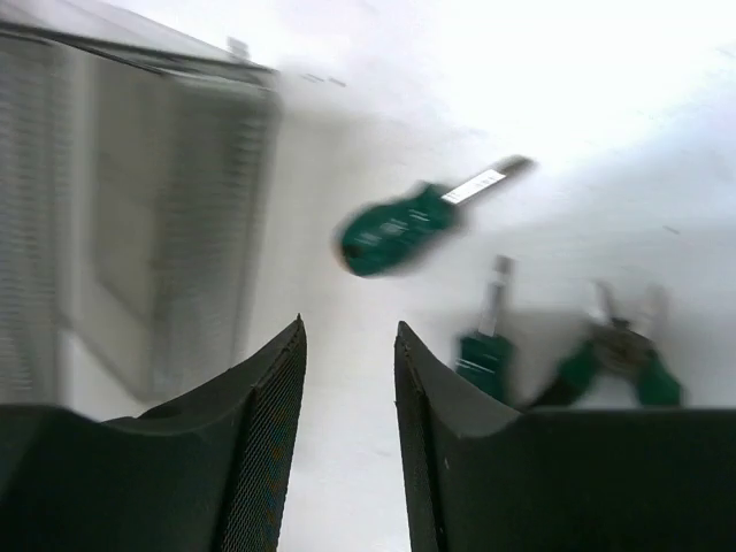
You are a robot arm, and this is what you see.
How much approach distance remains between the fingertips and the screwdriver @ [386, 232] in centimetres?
6.7
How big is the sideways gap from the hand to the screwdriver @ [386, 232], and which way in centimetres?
right: 1.4
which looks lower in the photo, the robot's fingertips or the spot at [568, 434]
the spot at [568, 434]
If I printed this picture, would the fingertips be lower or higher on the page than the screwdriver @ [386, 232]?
lower
